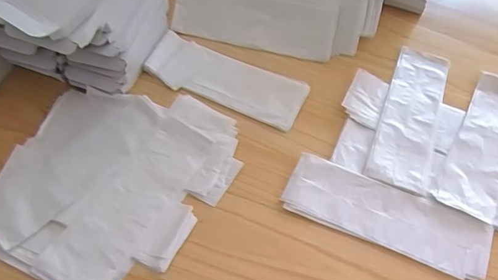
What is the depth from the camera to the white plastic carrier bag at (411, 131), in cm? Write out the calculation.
Edges: (432, 56), (394, 187)
Physical size parallel to the image plane ≈ 19.7 cm
Size in the image = sqrt((432 - 394)^2 + (187 - 56)^2) = 136 px
Focal length ≈ 420 px
Distance from the camera = focal length * physical size / size in the image = 420 * 19.7 / 136 = 60.8 cm
